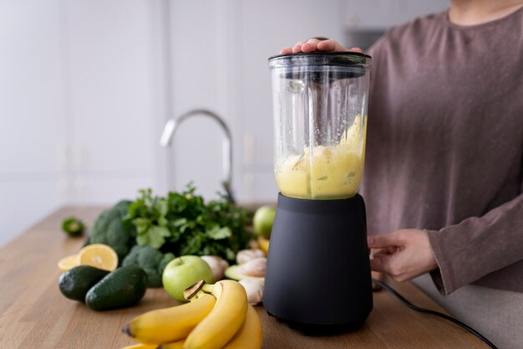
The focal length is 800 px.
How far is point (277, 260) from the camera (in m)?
1.136
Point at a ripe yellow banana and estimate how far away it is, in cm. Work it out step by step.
Pixel: (170, 321)
Edge pixels: (130, 336), (241, 286)
Apparent span = sqrt((241 - 130)^2 + (336 - 286)^2) = 122 px
Real span ≈ 14.8 cm
Distance = focal length * real span / apparent span = 800 * 14.8 / 122 = 97.0 cm
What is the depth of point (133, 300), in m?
1.232
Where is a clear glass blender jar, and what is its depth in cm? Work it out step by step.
Pixel: (319, 122)
Edge pixels: (317, 197), (321, 53)
Apparent span = sqrt((321 - 317)^2 + (197 - 53)^2) = 144 px
Real span ≈ 20.8 cm
Distance = focal length * real span / apparent span = 800 * 20.8 / 144 = 115.6 cm
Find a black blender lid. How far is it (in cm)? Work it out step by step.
Pixel: (320, 64)
Edge pixels: (269, 65), (369, 65)
Apparent span = 369 - 269 = 100 px
Real span ≈ 14.3 cm
Distance = focal length * real span / apparent span = 800 * 14.3 / 100 = 114.4 cm
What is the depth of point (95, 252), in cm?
137.9
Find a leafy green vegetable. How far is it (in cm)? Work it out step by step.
Pixel: (189, 224)
Edge pixels: (127, 214), (251, 236)
Apparent span = sqrt((251 - 127)^2 + (236 - 214)^2) = 126 px
Real span ≈ 22.3 cm
Distance = focal length * real span / apparent span = 800 * 22.3 / 126 = 141.6 cm
